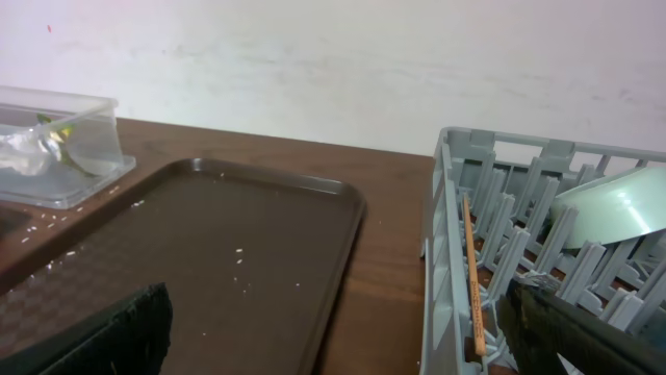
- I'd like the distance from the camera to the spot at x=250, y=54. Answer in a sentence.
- Seen from the camera, the spot at x=250, y=54 lies at a depth of 23.4 in.
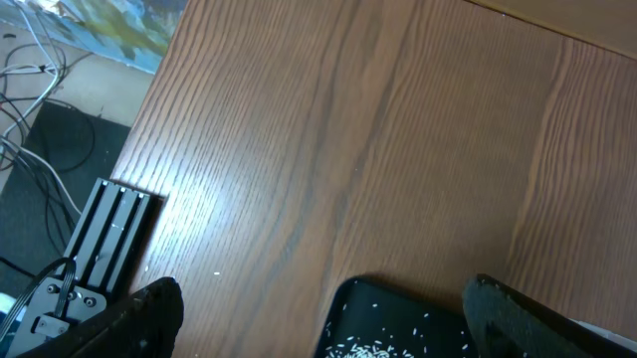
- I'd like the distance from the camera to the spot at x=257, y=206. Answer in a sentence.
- Seen from the camera, the spot at x=257, y=206 lies at a depth of 14.2 in.
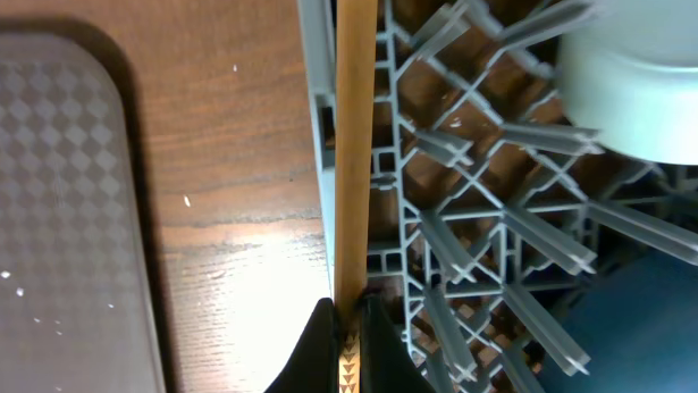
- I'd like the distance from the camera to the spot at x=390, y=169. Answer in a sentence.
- Seen from the camera, the spot at x=390, y=169 lies at a depth of 9.4 in.
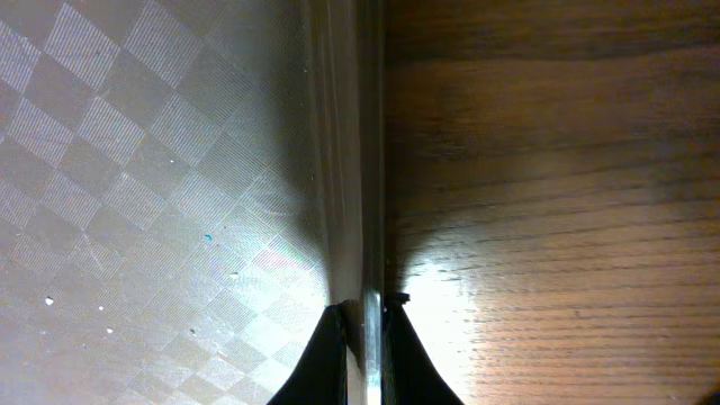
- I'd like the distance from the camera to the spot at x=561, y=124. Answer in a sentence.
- Seen from the camera, the spot at x=561, y=124 lies at a depth of 2.9 in.
